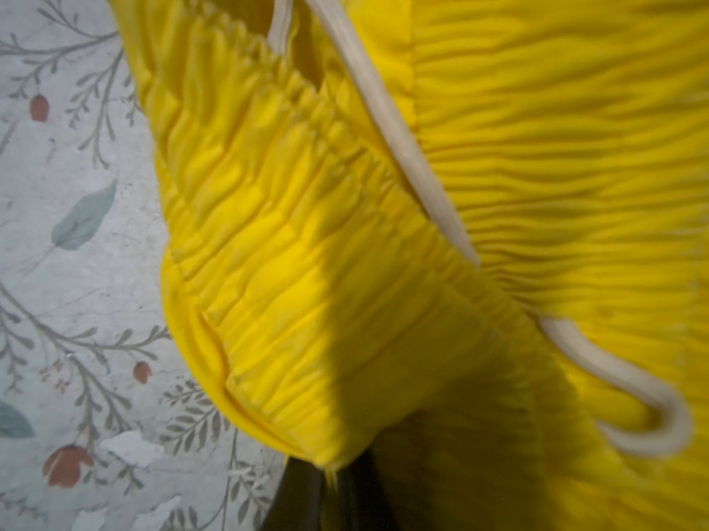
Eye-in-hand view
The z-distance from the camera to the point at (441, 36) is 7 centimeters.
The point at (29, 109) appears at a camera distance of 9 centimeters.
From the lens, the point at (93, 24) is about 10 centimeters away.
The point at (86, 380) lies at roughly 9 centimeters from the camera.
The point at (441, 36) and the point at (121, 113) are 11 centimeters apart.
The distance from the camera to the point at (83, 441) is 9 centimeters.
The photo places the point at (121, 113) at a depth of 10 centimeters.
